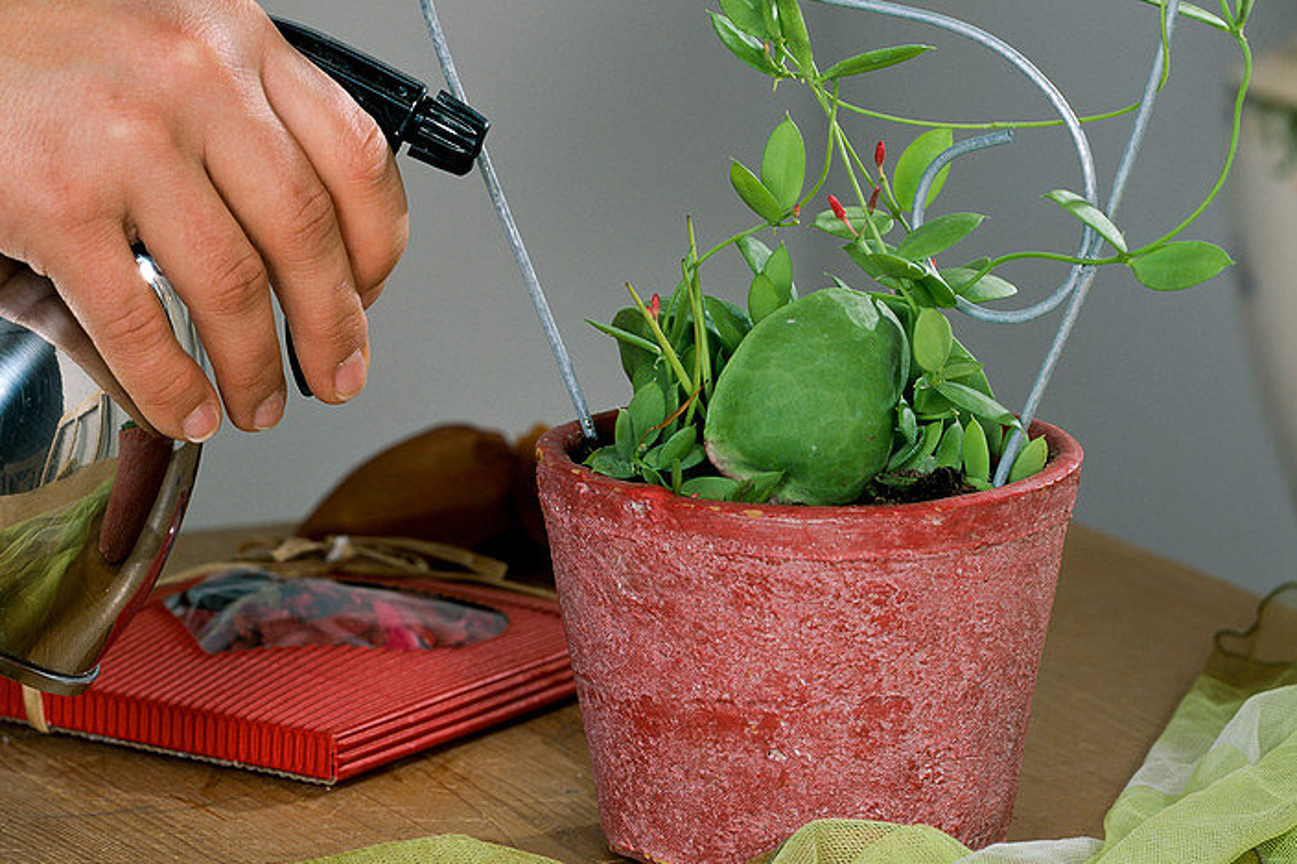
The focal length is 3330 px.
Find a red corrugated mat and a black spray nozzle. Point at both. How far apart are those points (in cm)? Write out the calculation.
Red corrugated mat: pixel (292, 689), depth ~ 97.5 cm
Black spray nozzle: pixel (393, 116), depth ~ 86.6 cm
Offset in the image plane ~ 17.0 cm
Depth offset = 97.5 - 86.6 = 10.9 cm
Distance = sqrt(offset in the image plane**2 + depth offset**2) = sqrt(17.0**2 + 10.9**2) = 20.2 cm
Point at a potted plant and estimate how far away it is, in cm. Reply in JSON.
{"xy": [839, 347], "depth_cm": 84.5}
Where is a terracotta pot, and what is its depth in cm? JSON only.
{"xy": [798, 656], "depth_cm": 83.8}
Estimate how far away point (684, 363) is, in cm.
89.2
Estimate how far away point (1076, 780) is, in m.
0.945
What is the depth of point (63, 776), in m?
0.951
